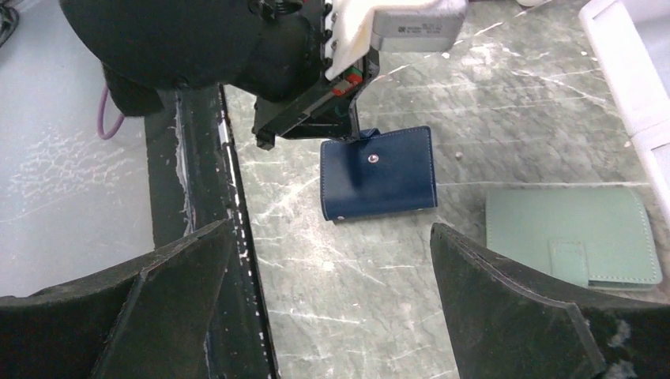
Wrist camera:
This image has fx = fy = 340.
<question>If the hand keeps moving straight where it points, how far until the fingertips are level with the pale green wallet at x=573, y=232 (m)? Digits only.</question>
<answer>0.053</answer>
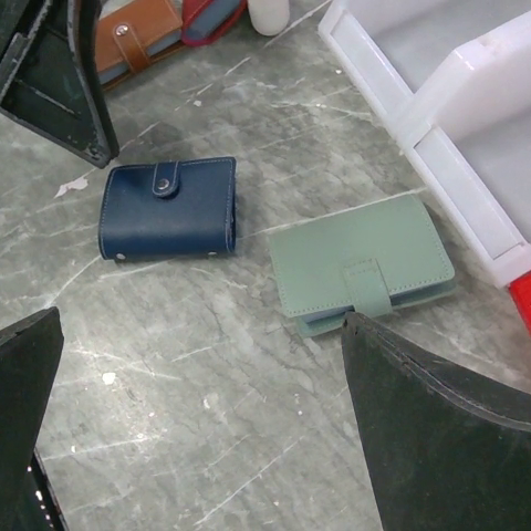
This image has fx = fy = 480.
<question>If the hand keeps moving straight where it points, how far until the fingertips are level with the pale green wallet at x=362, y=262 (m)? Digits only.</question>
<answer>0.114</answer>
